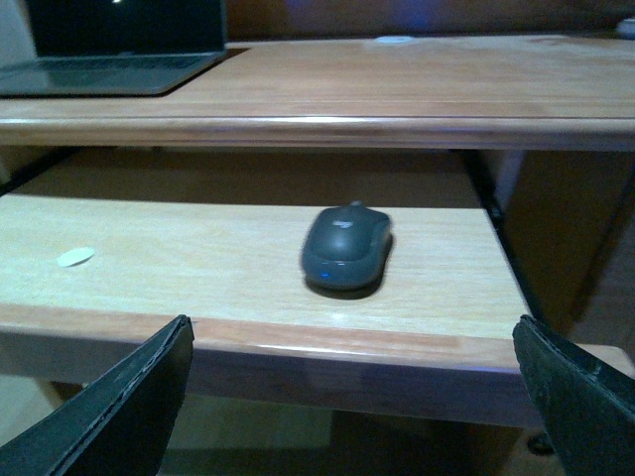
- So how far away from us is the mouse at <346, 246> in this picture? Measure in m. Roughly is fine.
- 0.26 meters
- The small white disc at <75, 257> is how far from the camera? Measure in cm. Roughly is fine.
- 32 centimeters
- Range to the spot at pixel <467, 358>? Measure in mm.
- 199 millimeters
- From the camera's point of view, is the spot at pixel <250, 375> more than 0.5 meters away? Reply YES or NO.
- NO
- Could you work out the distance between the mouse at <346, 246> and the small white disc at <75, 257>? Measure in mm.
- 225 millimeters
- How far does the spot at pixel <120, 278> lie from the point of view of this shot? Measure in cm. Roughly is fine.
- 30 centimeters
